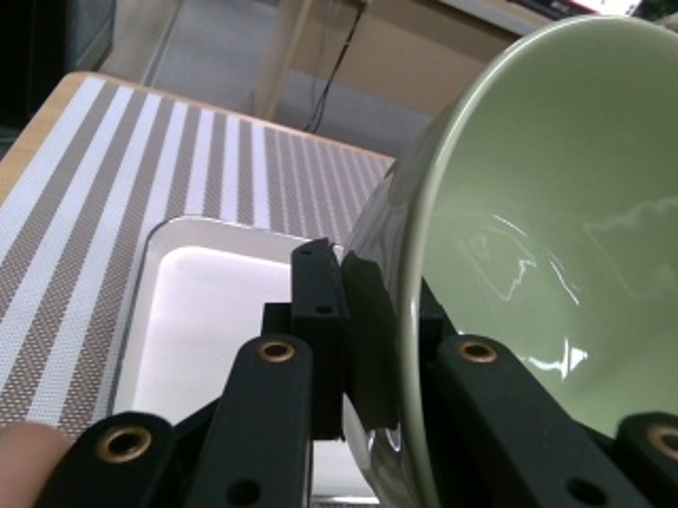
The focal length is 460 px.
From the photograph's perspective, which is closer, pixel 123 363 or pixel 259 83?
pixel 123 363

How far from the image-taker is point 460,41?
4.923 feet

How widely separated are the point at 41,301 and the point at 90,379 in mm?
47

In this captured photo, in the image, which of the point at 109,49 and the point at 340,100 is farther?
the point at 340,100

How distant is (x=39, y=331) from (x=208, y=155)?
0.620 ft

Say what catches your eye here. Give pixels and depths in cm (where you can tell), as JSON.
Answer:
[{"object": "white square tray", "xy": [208, 307], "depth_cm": 23.4}, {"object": "striped mat", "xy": [58, 242], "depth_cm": 22.6}, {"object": "glossy pale-green ceramic bowl", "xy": [587, 242]}]

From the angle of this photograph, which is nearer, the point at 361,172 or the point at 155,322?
the point at 155,322

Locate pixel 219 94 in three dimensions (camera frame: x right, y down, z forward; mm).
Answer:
(-504, -671, 1886)

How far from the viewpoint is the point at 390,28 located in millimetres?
1436

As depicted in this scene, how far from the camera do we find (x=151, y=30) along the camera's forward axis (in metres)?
2.098

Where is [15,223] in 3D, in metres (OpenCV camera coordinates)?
(-0.167, -0.016, 0.224)

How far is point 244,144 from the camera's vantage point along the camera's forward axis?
37.2cm

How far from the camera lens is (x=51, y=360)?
0.182 m

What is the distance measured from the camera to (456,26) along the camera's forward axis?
1464 millimetres

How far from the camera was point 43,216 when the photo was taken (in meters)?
0.234

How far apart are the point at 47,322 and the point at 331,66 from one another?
1452 mm

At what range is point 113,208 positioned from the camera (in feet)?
0.852

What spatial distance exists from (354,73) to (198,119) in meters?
1.253
